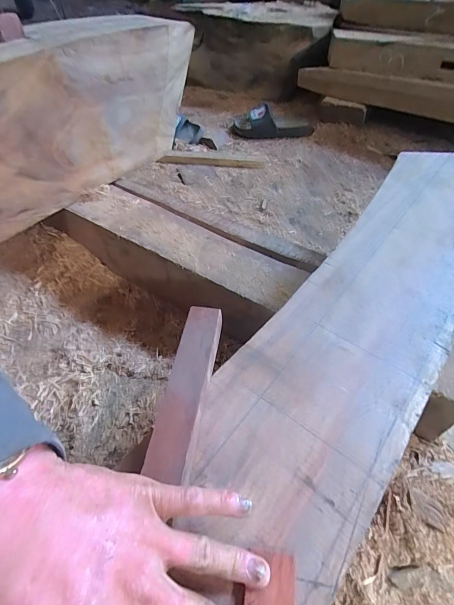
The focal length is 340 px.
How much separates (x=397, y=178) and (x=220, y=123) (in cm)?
88.6

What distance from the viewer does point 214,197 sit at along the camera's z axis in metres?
0.87

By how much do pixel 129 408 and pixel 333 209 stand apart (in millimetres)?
668

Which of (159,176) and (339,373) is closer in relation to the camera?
(339,373)

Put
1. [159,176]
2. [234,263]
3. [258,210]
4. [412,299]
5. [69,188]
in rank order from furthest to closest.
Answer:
[159,176] → [258,210] → [69,188] → [234,263] → [412,299]

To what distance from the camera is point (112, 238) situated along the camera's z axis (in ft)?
1.96

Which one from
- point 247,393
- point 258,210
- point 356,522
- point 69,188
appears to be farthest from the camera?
point 258,210

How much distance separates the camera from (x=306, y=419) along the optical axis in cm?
28.5

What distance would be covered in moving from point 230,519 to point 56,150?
606 mm

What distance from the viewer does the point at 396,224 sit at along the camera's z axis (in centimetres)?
44.7

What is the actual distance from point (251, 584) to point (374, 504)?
102mm

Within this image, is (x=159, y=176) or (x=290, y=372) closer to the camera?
(x=290, y=372)

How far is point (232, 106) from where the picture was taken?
1.44 meters

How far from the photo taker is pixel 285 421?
28.5 cm

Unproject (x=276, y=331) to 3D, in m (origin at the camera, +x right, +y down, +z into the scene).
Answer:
(0.051, 0.030, 0.344)

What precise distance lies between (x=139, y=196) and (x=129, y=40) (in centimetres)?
25.3

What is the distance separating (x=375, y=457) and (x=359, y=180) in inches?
32.77

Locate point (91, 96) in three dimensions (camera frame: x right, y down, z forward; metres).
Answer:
(-0.227, -0.344, 0.565)

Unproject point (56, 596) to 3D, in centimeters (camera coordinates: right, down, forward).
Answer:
(-7.4, 12.8, 14.7)

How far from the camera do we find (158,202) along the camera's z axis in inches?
25.05

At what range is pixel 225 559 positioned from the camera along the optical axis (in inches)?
8.24

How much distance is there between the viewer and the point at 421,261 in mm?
403

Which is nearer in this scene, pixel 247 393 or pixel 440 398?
pixel 247 393
